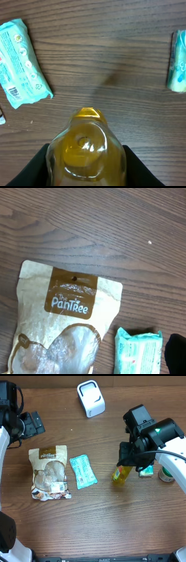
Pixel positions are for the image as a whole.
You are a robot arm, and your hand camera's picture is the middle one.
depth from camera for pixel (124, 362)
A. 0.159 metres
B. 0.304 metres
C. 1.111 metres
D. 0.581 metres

B

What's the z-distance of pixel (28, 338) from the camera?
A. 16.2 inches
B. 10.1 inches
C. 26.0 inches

B

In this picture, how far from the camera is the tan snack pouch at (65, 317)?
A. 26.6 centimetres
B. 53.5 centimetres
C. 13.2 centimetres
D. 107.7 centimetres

A

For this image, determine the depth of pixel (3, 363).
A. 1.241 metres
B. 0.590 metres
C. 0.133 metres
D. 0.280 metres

D

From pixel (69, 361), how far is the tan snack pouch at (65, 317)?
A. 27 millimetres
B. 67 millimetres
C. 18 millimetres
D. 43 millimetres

B

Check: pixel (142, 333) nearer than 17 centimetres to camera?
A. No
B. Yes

A

